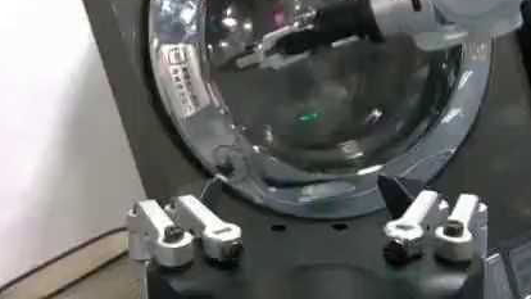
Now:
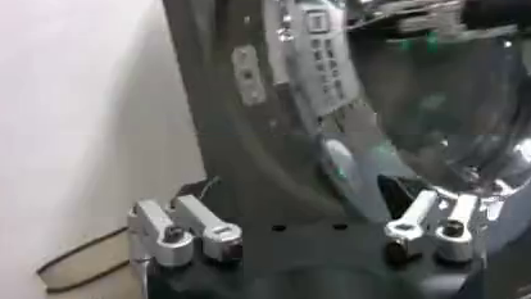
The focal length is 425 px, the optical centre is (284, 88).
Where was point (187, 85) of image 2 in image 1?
[116, 95]
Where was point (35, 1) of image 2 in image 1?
out of view
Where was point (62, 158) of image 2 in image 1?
[10, 179]
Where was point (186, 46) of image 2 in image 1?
[113, 57]
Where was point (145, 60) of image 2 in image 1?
[93, 74]
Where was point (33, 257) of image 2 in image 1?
out of view
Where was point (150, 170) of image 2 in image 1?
[104, 184]
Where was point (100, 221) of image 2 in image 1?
[55, 240]
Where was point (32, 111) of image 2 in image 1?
out of view
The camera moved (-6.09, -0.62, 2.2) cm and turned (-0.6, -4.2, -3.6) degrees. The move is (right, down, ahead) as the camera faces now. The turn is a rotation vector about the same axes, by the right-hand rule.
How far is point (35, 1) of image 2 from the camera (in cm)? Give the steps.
In image 1: out of view, so can't triangulate
Estimated depth ≈ 136.5 cm
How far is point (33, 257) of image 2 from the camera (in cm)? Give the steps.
In image 1: out of view, so can't triangulate
Estimated depth ≈ 133.1 cm
